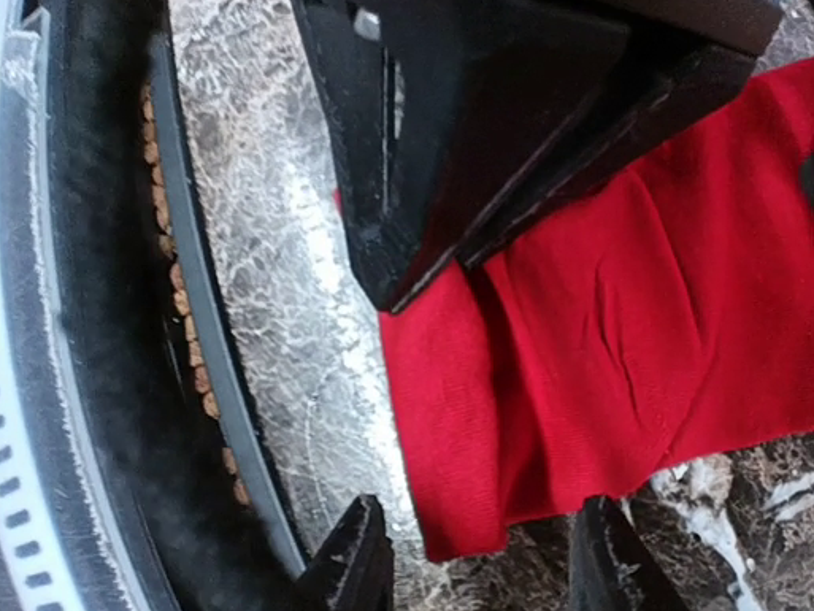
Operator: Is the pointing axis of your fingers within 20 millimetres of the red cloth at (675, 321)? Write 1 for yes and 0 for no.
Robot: 0
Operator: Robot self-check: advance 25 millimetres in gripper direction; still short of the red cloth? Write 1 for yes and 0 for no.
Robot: 1
